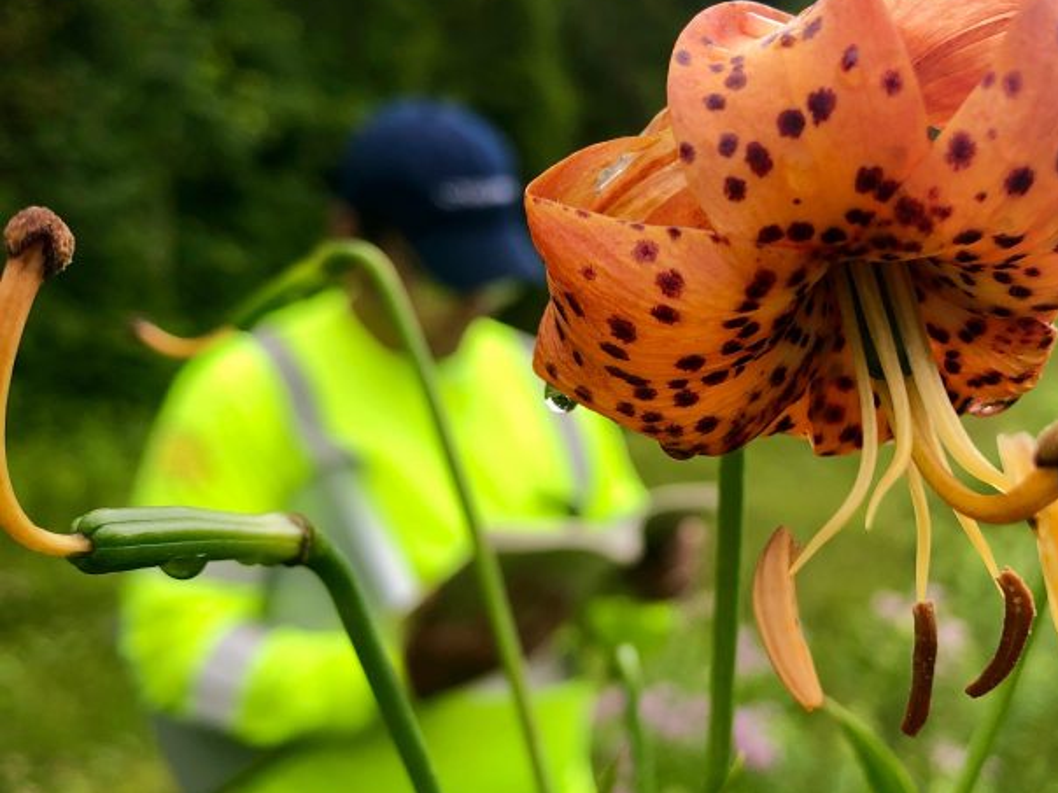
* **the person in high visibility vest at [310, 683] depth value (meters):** 2.34
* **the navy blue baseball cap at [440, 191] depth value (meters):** 2.68
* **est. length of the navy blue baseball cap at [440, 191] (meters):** 0.32
